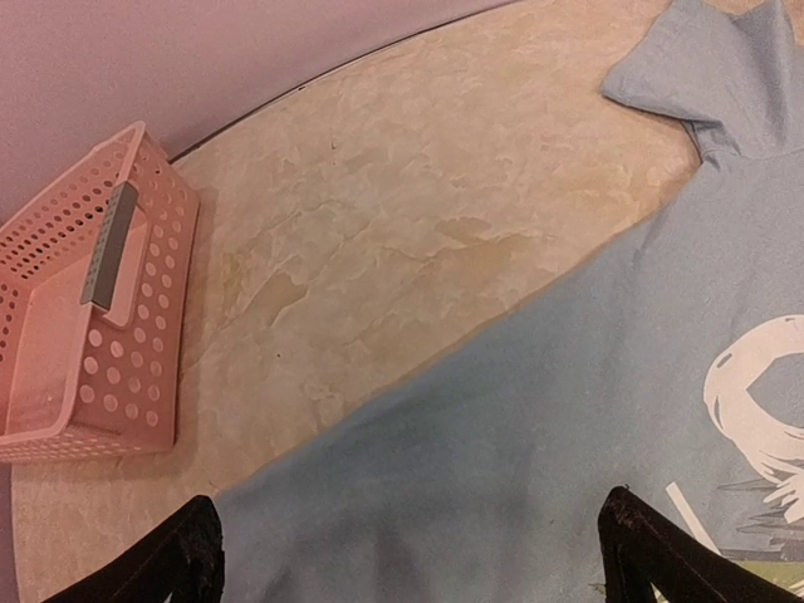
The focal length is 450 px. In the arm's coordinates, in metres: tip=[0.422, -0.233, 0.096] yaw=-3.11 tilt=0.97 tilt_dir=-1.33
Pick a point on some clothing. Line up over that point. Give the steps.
Clothing: pixel (461, 486)
Spot straight below the gripper: (469, 517)
Offset right in the image ≈ -0.003 m
Offset up in the image ≈ 0.014 m
Image right, in the arm's axes = (cos(yaw), sin(yaw)) = (cos(-3.11), sin(-3.11)) = (-1.000, -0.032)
Image up, in the arm's axes = (-sin(yaw), cos(yaw)) = (0.032, -1.000)
Move = offset right × image right + offset up × image up = -0.003 × (-1.000, -0.032) + 0.014 × (0.032, -1.000) = (0.003, -0.014) m
Target = tip + move = (0.422, -0.233) + (0.003, -0.014) = (0.425, -0.247) m
Length of the move = √(0.003² + (-0.014)²) = 0.014 m
Lined up before moving (within 0.02 m)? 0.014 < 0.02, so yes
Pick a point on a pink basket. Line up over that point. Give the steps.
Pink basket: pixel (96, 251)
Spot straight below the gripper: (469, 517)
Offset right in the image ≈ -0.168 m
Offset up in the image ≈ 0.117 m
Image right, in the arm's axes = (cos(yaw), sin(yaw)) = (cos(-3.11), sin(-3.11)) = (-1.000, -0.032)
Image up, in the arm's axes = (-sin(yaw), cos(yaw)) = (0.032, -1.000)
Move = offset right × image right + offset up × image up = -0.168 × (-1.000, -0.032) + 0.117 × (0.032, -1.000) = (0.172, -0.112) m
Target = tip + move = (0.422, -0.233) + (0.172, -0.112) = (0.594, -0.345) m
Length of the move = √(0.172² + (-0.112)²) = 0.205 m
Lined up before moving (within 0.02 m)? 0.205 ≥ 0.02, so no
